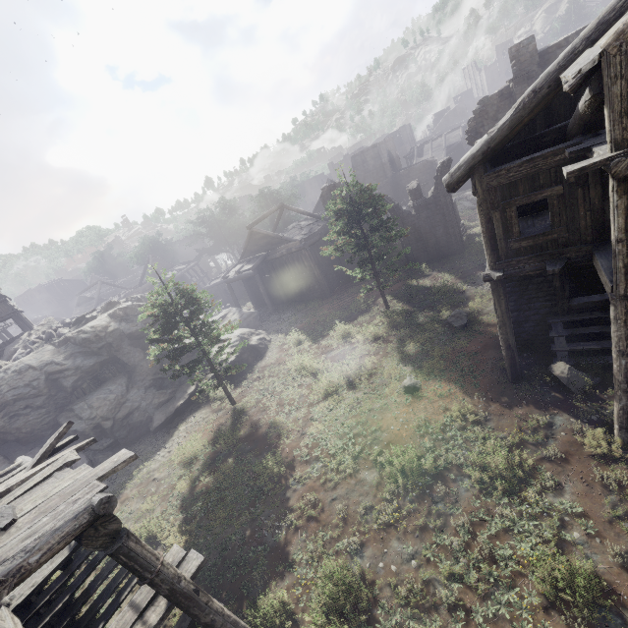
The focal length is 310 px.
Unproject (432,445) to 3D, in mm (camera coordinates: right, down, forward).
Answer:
(3912, 4323, 10324)

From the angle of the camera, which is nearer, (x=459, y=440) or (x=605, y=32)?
(x=605, y=32)

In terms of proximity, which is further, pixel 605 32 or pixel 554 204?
pixel 554 204

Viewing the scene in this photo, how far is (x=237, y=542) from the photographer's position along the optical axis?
9.86m

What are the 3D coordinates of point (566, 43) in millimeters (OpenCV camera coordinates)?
(13785, -14752, 17146)

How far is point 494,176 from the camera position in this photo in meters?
8.48

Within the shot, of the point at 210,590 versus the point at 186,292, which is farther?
the point at 186,292

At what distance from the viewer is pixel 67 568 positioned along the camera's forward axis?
8.15 metres

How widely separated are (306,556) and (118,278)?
79176 millimetres

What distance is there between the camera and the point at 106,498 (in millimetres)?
5148

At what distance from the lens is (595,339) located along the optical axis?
1156 centimetres

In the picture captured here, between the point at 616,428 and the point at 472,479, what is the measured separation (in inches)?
150

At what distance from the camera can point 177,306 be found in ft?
48.8

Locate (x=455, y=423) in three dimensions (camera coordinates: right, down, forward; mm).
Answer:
(4785, 3681, 10612)

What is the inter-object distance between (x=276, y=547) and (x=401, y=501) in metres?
3.90

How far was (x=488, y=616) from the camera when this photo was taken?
6.27m

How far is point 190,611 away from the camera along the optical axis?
597 cm

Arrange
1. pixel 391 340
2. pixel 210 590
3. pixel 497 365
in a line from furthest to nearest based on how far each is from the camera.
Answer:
pixel 391 340 → pixel 497 365 → pixel 210 590

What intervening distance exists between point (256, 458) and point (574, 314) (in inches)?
509

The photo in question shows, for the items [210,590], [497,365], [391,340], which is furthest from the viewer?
[391,340]

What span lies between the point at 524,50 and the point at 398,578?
83.9 feet

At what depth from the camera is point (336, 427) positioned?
12.7 m

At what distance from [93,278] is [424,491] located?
75563 millimetres
